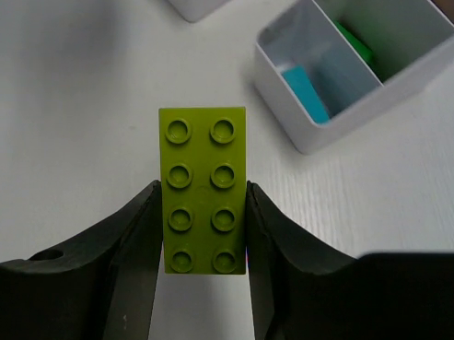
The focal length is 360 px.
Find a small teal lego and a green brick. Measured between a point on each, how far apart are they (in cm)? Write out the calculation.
Small teal lego: at (296, 76), depth ≈ 30.9 cm
Green brick: at (201, 140), depth ≈ 13.0 cm
Gap in the image plane ≈ 9.3 cm
Depth gap = 30.9 - 13.0 = 17.9 cm
Distance = sqrt(gap in the image plane^2 + depth gap^2) = sqrt(9.3^2 + 17.9^2) = 20.2 cm
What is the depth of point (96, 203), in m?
0.320
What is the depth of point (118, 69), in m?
0.363
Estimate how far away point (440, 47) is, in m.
0.230
